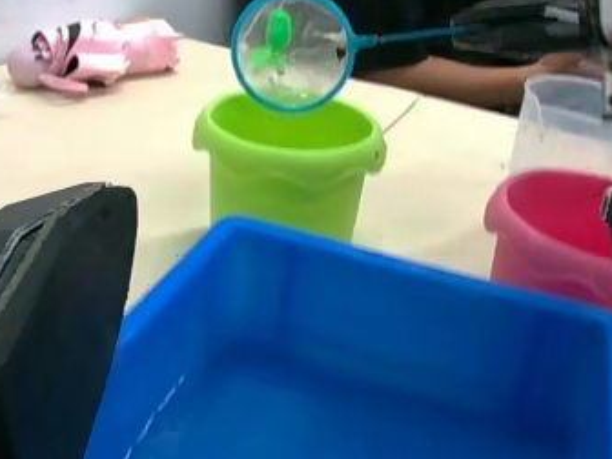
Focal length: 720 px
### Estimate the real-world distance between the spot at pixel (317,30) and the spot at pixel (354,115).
5.5 cm

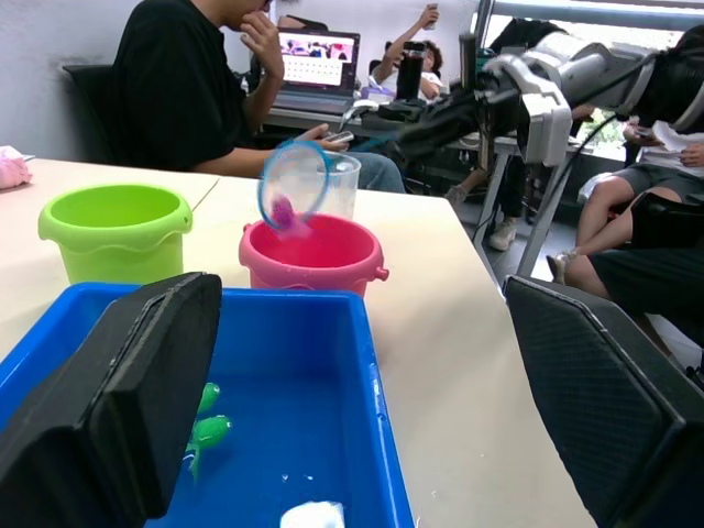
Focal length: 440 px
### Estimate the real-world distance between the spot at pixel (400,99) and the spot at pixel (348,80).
19.0 cm

